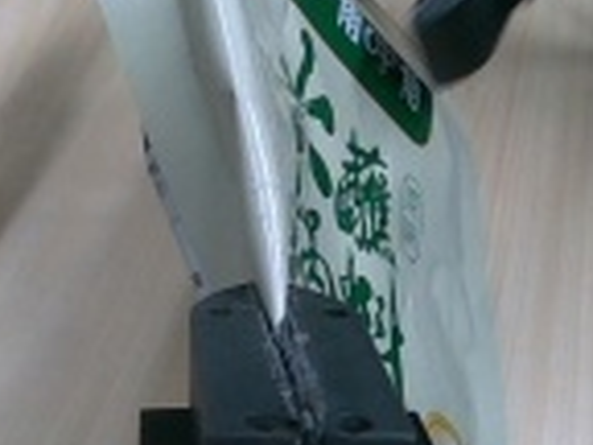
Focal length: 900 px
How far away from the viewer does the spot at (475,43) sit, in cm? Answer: 17.2 cm
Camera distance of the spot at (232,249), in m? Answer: 0.124 m
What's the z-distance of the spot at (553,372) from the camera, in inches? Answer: 10.5 in
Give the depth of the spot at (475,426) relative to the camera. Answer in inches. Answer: 8.6 in
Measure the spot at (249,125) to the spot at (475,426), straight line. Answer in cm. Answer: 13.0 cm
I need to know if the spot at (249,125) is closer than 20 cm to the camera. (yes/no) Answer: yes
